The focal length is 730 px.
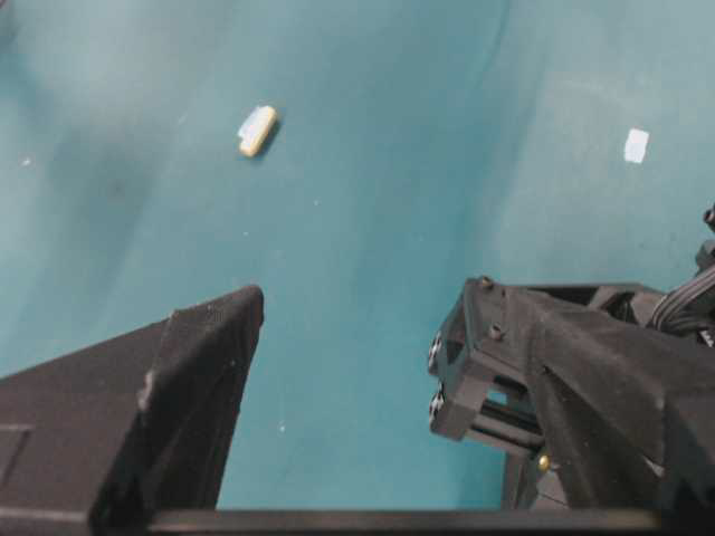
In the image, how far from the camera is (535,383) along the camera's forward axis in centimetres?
14.1

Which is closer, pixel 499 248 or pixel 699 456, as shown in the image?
pixel 699 456

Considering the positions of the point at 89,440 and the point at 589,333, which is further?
the point at 589,333

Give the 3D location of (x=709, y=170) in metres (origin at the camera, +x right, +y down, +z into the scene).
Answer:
(0.175, -0.052, 0.356)

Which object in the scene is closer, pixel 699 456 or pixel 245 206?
pixel 699 456

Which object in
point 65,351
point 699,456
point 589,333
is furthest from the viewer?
point 65,351

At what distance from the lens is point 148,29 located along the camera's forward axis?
0.35 metres

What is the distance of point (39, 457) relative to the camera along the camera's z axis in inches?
3.12

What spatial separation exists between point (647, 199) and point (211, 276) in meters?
0.21

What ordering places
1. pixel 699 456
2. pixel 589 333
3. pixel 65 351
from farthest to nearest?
pixel 65 351 > pixel 589 333 > pixel 699 456

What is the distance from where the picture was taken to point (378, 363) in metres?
0.31

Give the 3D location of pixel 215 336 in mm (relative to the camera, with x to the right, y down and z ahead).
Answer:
(-24, 10, 126)

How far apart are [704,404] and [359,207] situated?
0.828 feet

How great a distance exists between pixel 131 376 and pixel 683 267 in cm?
30.3

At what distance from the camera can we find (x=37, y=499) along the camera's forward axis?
78 millimetres

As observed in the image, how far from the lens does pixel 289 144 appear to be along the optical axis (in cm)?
33.6

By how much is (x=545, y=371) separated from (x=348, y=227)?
19.9 centimetres

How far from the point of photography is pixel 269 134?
0.34 meters

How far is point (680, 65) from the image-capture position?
37.5cm

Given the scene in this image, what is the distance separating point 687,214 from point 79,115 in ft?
0.94

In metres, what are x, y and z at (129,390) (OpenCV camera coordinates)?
(-0.029, 0.015, 0.094)

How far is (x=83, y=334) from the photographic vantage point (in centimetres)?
29.8

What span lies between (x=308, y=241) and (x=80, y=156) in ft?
0.35
